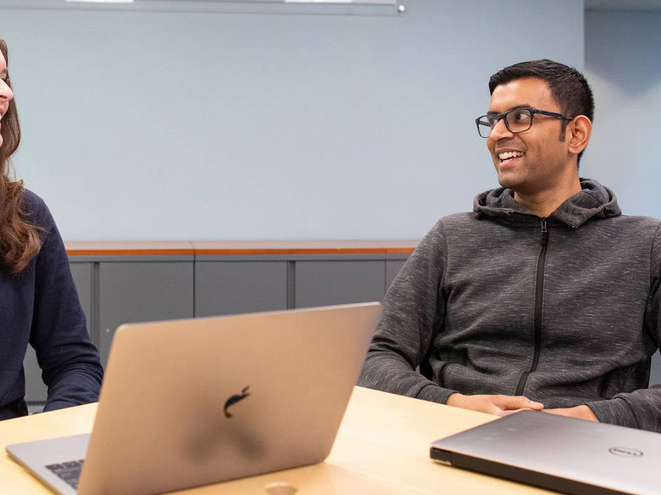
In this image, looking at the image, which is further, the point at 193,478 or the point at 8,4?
the point at 8,4

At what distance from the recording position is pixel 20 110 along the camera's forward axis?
466 cm

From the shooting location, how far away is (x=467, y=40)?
17.3ft

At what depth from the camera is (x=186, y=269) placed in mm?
4296

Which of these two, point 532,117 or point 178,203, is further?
point 178,203

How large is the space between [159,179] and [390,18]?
168cm

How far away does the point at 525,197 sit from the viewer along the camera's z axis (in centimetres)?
217

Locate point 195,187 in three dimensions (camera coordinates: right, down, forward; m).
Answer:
(-0.79, -0.35, 4.96)

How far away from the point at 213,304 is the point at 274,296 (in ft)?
1.04

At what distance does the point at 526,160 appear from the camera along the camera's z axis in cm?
208

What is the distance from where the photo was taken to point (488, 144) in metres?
2.15

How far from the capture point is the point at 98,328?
13.8 ft

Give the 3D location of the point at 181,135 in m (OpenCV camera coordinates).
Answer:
(-0.87, -0.65, 4.91)

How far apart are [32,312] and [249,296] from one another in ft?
8.58

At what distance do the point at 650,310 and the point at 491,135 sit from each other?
55 centimetres

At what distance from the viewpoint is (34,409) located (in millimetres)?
4234

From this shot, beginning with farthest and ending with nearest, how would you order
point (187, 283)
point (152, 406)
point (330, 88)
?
point (330, 88) > point (187, 283) > point (152, 406)

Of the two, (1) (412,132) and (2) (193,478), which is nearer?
(2) (193,478)

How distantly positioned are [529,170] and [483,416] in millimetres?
774

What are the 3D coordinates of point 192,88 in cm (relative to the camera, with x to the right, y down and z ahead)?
(-80, -93, 491)

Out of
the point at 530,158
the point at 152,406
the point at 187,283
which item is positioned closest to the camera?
the point at 152,406

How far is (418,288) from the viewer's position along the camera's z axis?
215cm

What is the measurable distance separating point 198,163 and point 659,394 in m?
3.55
